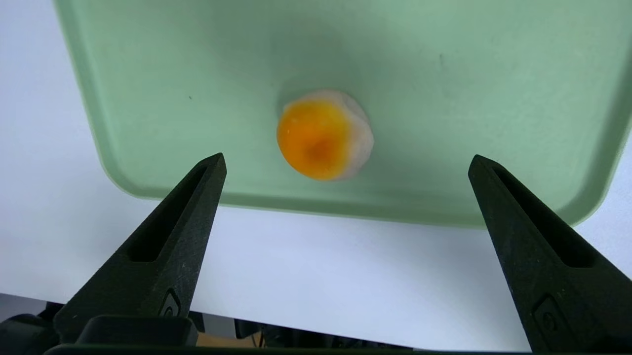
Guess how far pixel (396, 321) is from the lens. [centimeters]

It's roughly 29.0 cm from the lens.

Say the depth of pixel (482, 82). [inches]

Depth: 8.0 in.

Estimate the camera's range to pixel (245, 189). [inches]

I'd say 10.6 in.

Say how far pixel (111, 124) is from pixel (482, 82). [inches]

That's roughly 11.5 in.

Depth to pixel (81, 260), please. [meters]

I'd say 0.355 m.

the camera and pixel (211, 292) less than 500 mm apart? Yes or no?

yes

